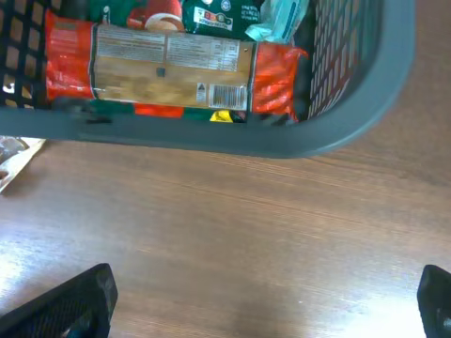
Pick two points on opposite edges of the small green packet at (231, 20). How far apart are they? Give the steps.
Physical size ≈ 9.0 cm
Opposite edges: (183, 20), (258, 20)
Apparent size = 258 − 183 = 75 px
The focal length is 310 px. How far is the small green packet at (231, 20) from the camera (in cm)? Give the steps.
Depth = focal length × physical size ÷ apparent size = 310 × 9.0 ÷ 75 = 37.2 cm
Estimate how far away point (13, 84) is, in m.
0.367
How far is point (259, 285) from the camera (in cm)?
42.3
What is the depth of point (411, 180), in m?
0.422
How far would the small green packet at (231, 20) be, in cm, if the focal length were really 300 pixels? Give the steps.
Depth = focal length × physical size ÷ apparent size = 300 × 9.0 ÷ 75 = 36.0 cm
